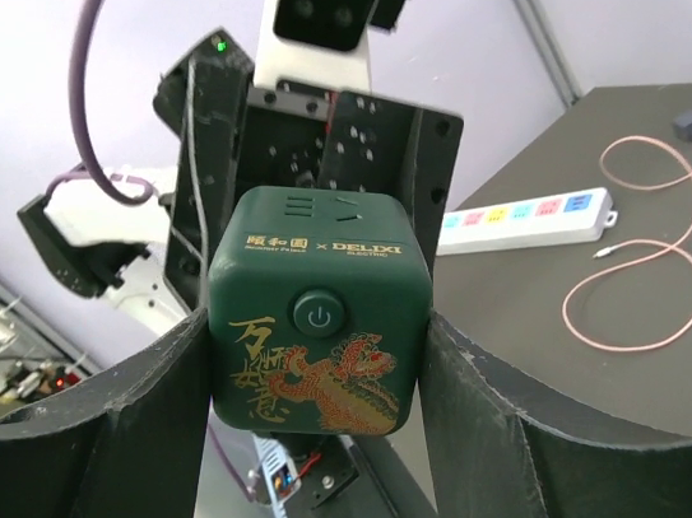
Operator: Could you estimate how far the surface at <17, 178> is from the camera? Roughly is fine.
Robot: 73 cm
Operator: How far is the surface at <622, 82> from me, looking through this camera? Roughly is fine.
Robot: 89 cm
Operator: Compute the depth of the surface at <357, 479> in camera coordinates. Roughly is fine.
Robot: 59 cm
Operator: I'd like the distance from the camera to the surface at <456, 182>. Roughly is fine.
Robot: 99 cm
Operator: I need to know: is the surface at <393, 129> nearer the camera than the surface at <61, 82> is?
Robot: yes
